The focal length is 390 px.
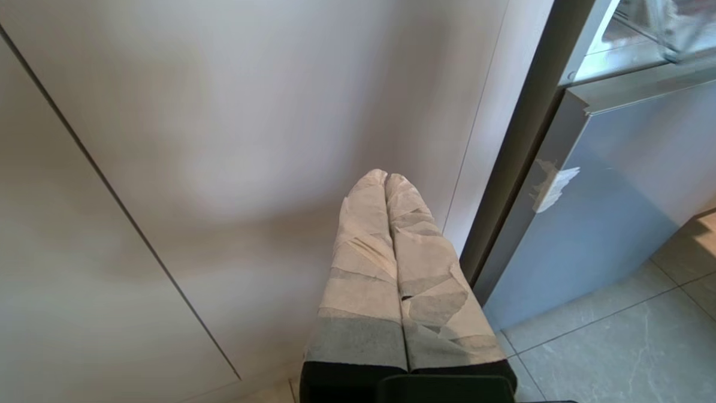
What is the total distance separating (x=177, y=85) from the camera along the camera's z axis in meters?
0.357

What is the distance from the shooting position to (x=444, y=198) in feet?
2.209

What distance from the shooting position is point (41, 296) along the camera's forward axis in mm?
475

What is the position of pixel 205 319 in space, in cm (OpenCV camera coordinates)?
(-26.0, 20.0, 65.6)

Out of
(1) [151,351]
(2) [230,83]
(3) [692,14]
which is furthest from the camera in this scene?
(1) [151,351]

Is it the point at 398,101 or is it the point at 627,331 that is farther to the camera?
the point at 627,331

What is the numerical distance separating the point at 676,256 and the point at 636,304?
10.55 inches

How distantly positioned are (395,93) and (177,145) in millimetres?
248

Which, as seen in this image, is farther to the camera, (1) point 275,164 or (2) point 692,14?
(2) point 692,14

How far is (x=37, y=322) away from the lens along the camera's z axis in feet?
1.658

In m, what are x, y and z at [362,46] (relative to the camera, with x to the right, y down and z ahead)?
(0.004, -0.158, 0.405)

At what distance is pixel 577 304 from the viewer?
119.5 cm

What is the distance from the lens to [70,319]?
20.74 inches

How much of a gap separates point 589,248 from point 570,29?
55.5 cm

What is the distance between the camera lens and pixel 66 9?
28.6 cm

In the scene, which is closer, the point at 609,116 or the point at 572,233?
the point at 609,116

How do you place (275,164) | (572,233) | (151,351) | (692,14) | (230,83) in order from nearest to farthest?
(230,83) < (275,164) < (692,14) < (151,351) < (572,233)

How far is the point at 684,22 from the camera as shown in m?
0.562

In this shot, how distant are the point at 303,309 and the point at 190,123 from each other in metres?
0.478

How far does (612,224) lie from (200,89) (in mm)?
823

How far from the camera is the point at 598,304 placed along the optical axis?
1.195 m

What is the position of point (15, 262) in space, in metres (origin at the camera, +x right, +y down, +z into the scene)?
(-0.379, 0.067, 0.424)

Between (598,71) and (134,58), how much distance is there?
0.569m
